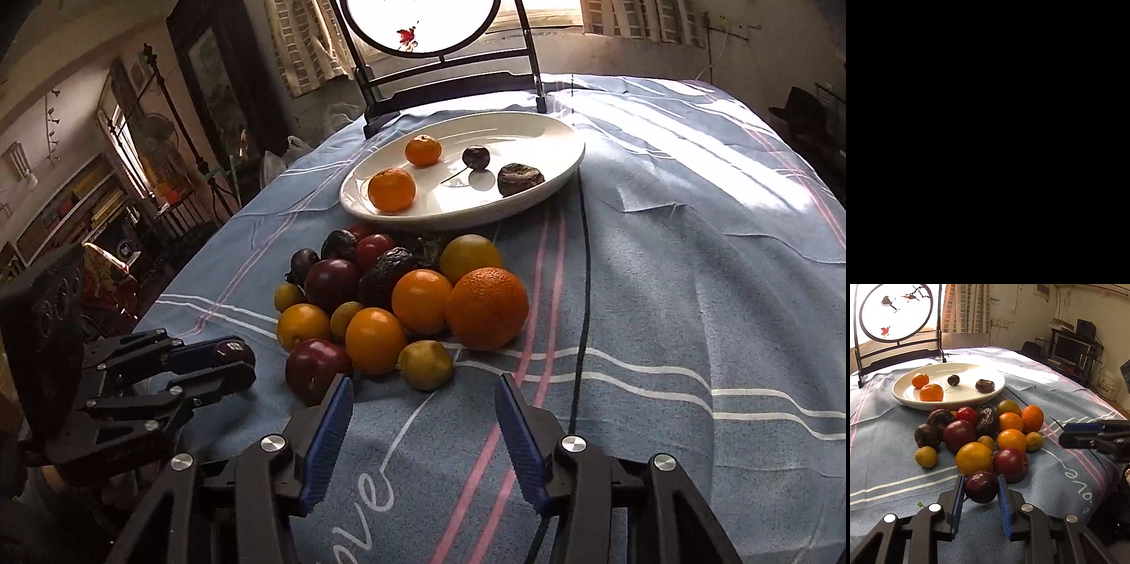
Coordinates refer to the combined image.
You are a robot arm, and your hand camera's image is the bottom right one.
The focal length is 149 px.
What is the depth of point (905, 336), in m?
0.42
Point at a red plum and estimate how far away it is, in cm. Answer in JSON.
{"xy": [1010, 465], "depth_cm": 14.6}
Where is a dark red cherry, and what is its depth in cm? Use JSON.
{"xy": [981, 489], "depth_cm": 11.0}
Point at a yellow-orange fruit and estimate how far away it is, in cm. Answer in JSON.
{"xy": [974, 458], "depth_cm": 14.9}
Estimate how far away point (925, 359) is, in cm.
58.7
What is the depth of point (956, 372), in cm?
39.5
